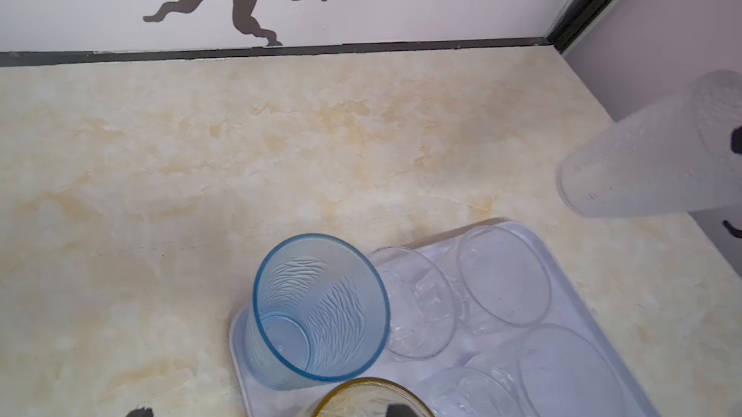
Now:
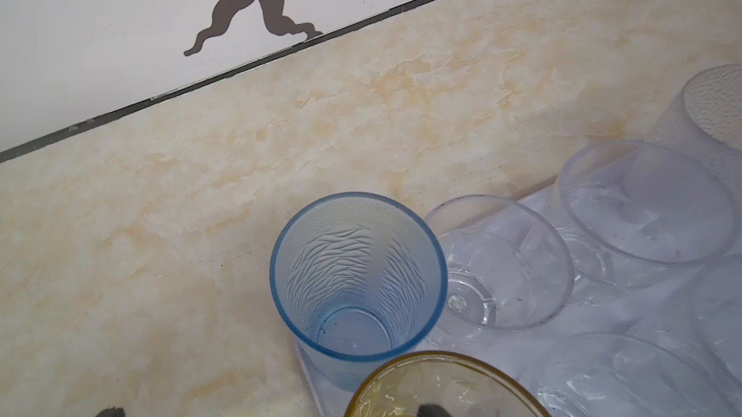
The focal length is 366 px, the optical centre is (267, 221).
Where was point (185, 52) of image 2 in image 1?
[145, 17]
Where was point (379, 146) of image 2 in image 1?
[319, 173]
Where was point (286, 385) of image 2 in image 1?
[215, 378]
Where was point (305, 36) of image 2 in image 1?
[266, 42]
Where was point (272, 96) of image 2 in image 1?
[229, 95]
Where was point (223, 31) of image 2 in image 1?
[190, 10]
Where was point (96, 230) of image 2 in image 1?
[18, 189]
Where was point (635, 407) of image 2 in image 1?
[465, 414]
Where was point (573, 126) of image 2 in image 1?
[461, 196]
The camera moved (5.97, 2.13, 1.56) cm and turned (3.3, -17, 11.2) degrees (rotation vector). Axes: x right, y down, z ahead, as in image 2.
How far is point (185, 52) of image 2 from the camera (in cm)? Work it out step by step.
In image 1: (145, 17)
Lens distortion: small, but non-square pixels can throw off triangulation
Depth ~ 50.8 cm
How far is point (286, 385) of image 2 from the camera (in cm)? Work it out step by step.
In image 1: (215, 378)
Lens distortion: small, but non-square pixels can throw off triangulation
Depth ~ 29.0 cm
